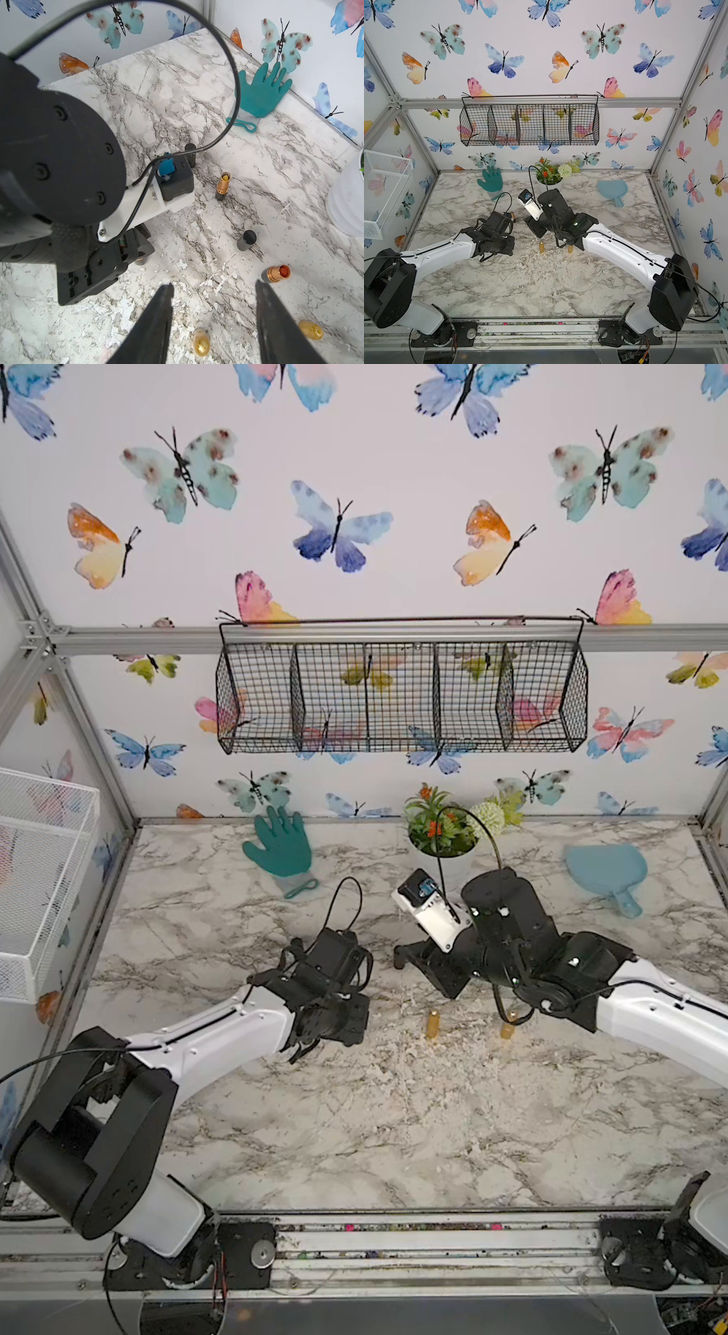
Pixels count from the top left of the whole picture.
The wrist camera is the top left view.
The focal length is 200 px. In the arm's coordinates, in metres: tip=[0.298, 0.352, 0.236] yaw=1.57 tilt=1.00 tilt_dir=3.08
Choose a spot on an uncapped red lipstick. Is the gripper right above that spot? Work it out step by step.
Uncapped red lipstick: pixel (276, 273)
Where the gripper would land: (193, 306)
Error right in the image ≈ 0.103 m
Error up in the image ≈ 0.035 m
Image right, in the arm's axes = (cos(yaw), sin(yaw)) = (cos(1.57), sin(1.57)) = (0.001, 1.000)
Image up, in the arm's axes = (-sin(yaw), cos(yaw)) = (-1.000, 0.001)
Move = error right × image right + error up × image up = 0.103 × (0.001, 1.000) + 0.035 × (-1.000, 0.001) = (-0.035, 0.103) m
New position = tip + move = (0.298, 0.352) + (-0.035, 0.103) = (0.263, 0.455) m
Length of the move = √((-0.035)² + 0.103²) = 0.109 m
Lined up (within 0.02 m)? 0.109 ≥ 0.02, so no
